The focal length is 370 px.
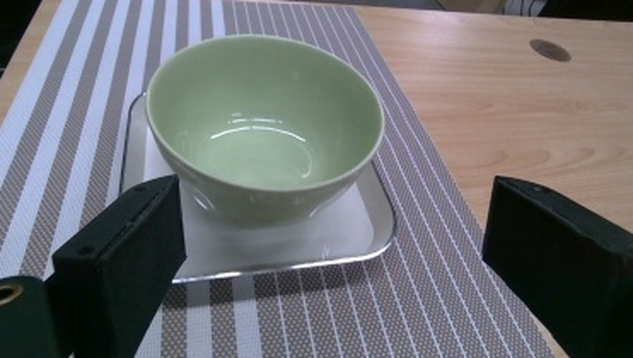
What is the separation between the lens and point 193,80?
20.9 centimetres

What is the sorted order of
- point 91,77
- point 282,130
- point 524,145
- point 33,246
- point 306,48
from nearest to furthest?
1. point 33,246
2. point 306,48
3. point 282,130
4. point 91,77
5. point 524,145

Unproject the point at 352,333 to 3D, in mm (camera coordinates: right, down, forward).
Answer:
(18, 77, 186)

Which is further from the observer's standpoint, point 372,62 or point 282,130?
point 372,62

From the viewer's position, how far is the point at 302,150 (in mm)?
242

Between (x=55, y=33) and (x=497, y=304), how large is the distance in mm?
386

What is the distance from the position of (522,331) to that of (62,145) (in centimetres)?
29.3

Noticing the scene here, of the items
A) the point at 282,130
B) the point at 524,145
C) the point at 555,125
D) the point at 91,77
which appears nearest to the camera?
the point at 282,130

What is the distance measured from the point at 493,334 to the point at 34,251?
0.796ft

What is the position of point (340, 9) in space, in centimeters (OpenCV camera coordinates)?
(2.7, -19.4, 42.1)

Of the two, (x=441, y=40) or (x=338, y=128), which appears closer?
(x=338, y=128)

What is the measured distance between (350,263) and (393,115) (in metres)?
0.15

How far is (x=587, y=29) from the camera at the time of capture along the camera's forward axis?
514 millimetres

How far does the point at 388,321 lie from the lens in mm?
194

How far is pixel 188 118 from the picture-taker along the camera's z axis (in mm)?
212

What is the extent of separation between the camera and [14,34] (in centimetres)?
114.3

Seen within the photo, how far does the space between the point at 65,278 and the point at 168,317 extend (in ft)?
0.42

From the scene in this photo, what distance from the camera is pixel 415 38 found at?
1.340 ft

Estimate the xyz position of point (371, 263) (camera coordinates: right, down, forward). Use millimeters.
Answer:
(31, 48, 215)

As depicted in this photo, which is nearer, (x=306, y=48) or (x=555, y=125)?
(x=306, y=48)

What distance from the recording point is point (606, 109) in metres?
0.38

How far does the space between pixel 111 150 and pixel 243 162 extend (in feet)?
0.28

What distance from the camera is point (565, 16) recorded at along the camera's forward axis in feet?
4.41
